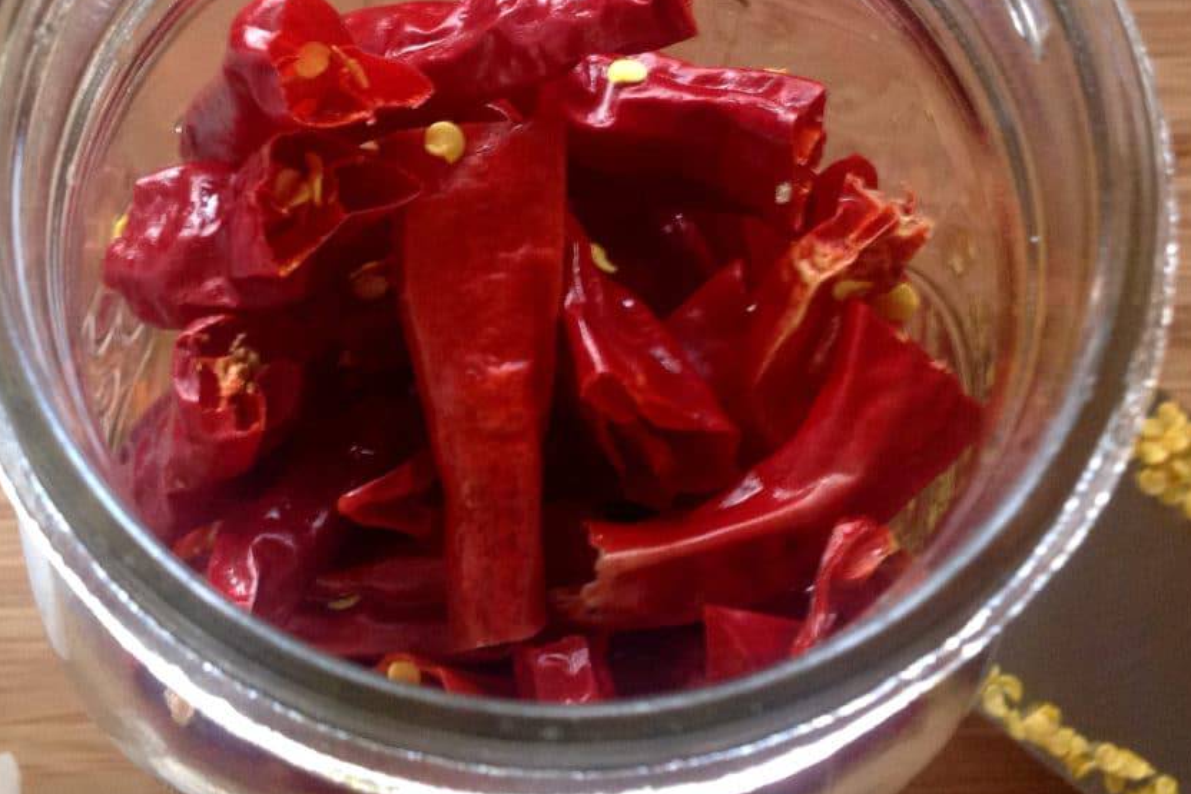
I want to know how far the jar rim is from the camera.
[A] 6.5 inches [B] 3.1 inches [C] 13.3 inches
-> [A] 6.5 inches
What depth does the camera see the dried red chili pepper located at (x=490, y=365) at?
[A] 4.2 inches [B] 7.5 inches [C] 13.2 inches
-> [B] 7.5 inches
Quick one: the spot at (x=1052, y=638) nearer the lens than the spot at (x=686, y=394)?
[A] Yes [B] No
-> [B] No
